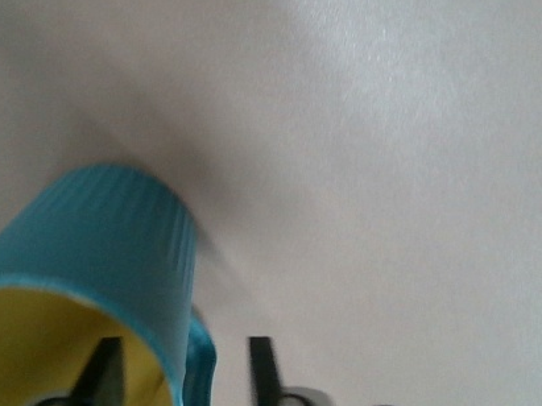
To get the tool pointing straight at the cup seen at [92, 262], which way do I go and by how much (centimetres)? Round it. Leave out the unit. Positive means right and up.
(-2, +4)
